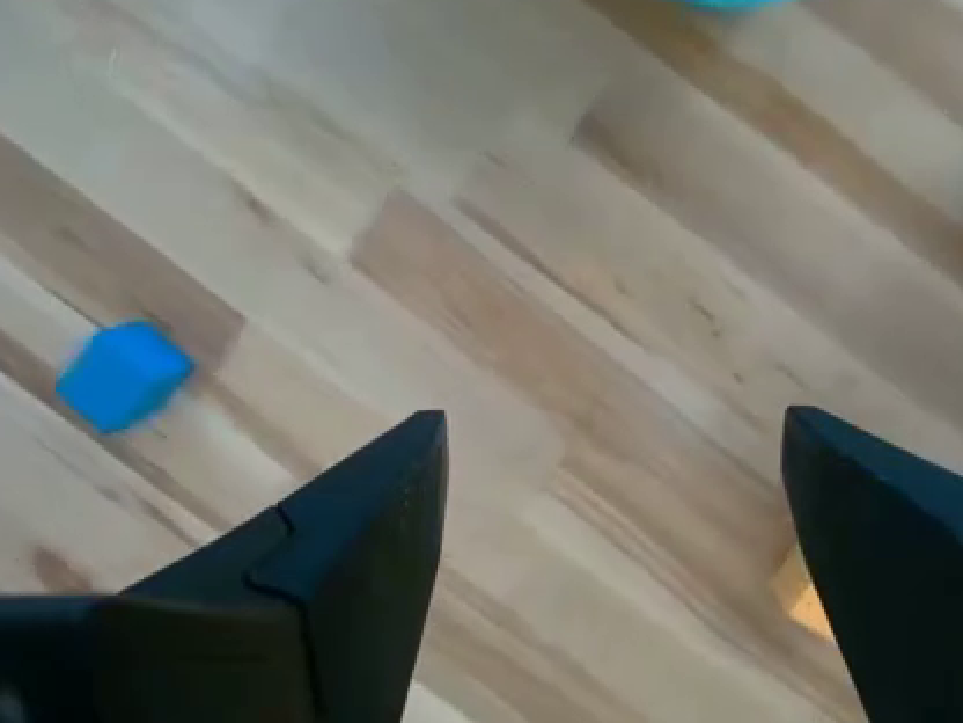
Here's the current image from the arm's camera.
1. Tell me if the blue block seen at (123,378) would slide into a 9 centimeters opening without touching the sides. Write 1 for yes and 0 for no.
1
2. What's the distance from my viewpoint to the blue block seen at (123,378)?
28.7 centimeters
